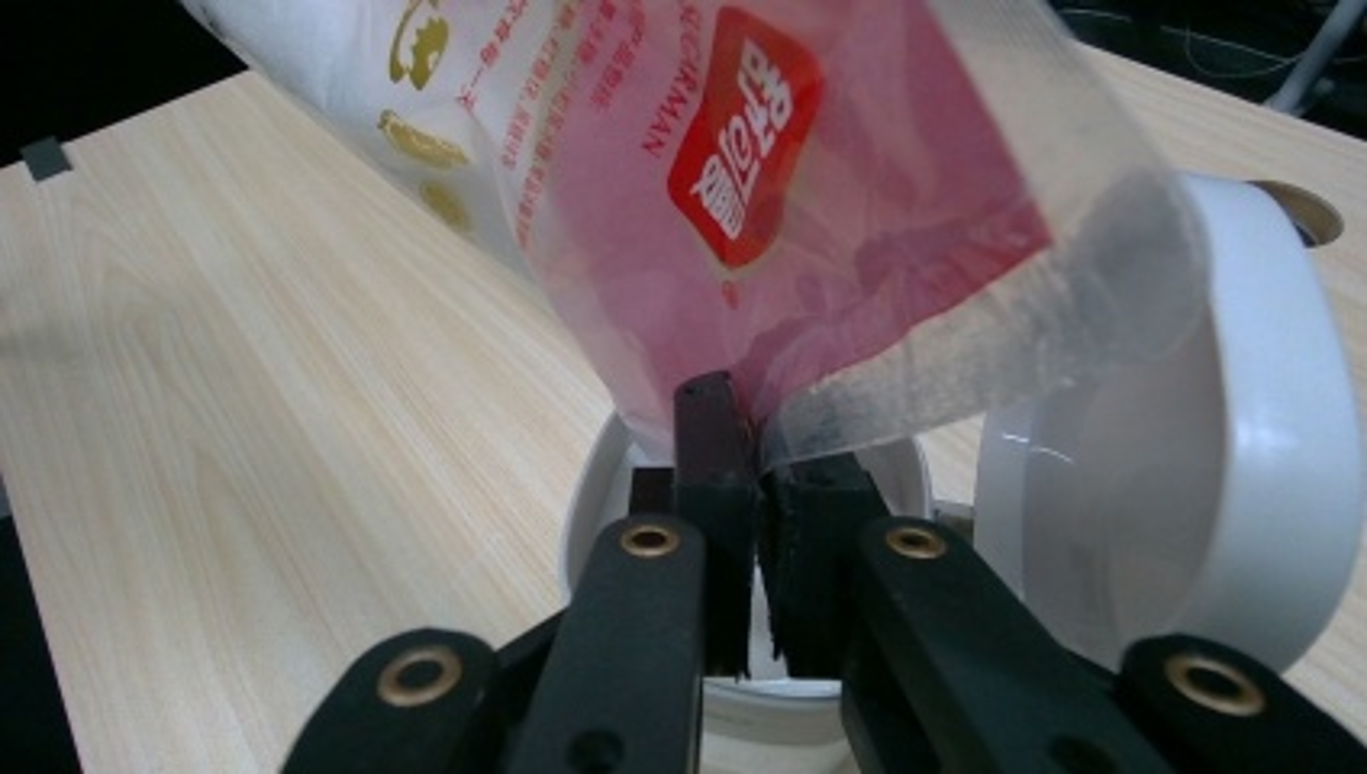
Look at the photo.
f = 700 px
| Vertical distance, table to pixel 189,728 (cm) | 0 |
